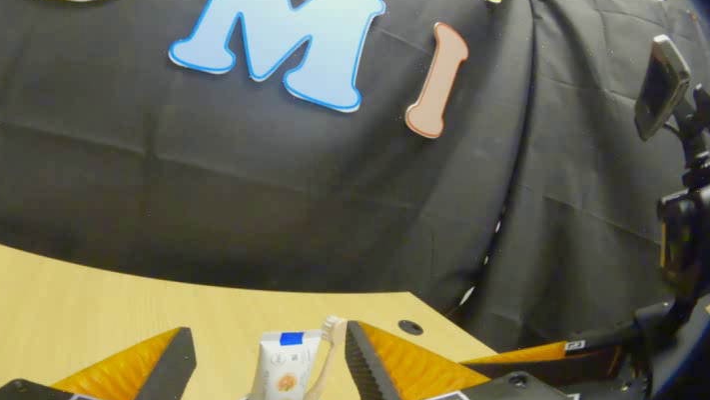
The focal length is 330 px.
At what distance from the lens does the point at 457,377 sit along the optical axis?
0.099 metres

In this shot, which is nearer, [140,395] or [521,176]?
[140,395]

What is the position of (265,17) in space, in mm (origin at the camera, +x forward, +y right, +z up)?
(552, -163, 435)

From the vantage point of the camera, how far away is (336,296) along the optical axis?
2.095 feet

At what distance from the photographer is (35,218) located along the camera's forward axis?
38.8cm

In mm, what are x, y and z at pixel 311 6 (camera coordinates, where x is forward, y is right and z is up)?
(592, -67, 488)

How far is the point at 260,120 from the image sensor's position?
2.010ft

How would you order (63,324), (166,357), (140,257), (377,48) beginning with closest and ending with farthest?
1. (166,357)
2. (63,324)
3. (140,257)
4. (377,48)

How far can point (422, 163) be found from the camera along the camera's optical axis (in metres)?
0.855

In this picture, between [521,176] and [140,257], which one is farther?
[521,176]

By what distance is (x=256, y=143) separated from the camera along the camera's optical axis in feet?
2.044

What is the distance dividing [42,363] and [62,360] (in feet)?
0.086

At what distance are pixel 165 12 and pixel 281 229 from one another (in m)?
0.594

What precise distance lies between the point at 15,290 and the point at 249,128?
1.775ft

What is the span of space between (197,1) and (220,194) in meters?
0.468

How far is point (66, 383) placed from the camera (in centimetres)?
5.7

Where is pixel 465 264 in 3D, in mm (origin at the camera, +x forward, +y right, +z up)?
(1108, 417, -263)

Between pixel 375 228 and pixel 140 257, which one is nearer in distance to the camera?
pixel 140 257

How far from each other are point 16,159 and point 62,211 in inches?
6.20

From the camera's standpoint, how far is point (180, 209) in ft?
1.870

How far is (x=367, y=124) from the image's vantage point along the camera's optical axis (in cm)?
73.7

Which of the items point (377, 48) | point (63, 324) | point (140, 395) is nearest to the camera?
point (140, 395)

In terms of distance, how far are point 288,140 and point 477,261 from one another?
34.79 inches
